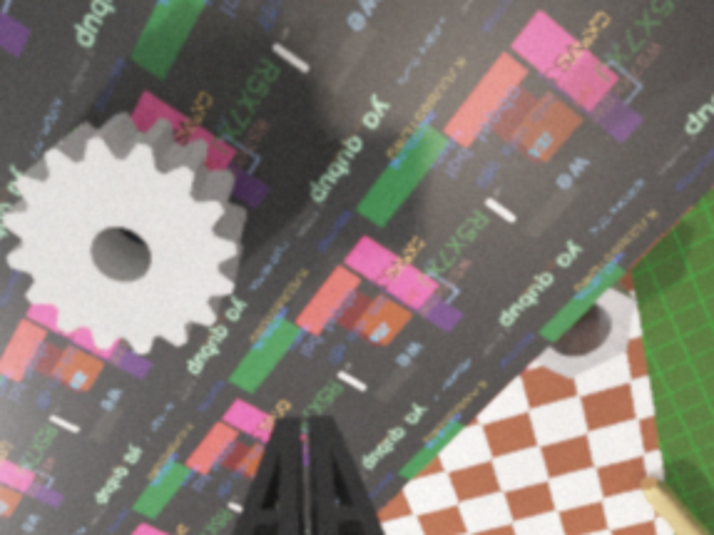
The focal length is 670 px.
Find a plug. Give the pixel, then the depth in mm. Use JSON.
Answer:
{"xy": [677, 516], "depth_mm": 264}

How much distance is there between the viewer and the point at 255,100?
12.8 cm

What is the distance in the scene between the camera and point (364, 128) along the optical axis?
131 millimetres

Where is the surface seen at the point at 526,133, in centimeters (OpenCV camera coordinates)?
(3.1, -2.5, 13.3)

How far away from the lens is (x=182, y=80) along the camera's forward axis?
0.411 ft

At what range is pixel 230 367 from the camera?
152 millimetres

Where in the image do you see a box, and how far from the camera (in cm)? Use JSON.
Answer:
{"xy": [319, 65], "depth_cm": 12.6}

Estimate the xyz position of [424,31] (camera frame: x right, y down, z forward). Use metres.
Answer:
(0.011, -0.041, 0.125)

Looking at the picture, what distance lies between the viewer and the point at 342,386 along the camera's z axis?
15.5 cm

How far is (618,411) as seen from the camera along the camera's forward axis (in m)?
0.253

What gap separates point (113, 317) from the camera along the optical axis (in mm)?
124

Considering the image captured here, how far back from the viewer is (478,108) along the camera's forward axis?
131mm

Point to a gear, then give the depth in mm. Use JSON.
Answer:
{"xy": [115, 262], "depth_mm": 127}

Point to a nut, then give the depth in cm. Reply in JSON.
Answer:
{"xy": [593, 334], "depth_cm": 22.7}
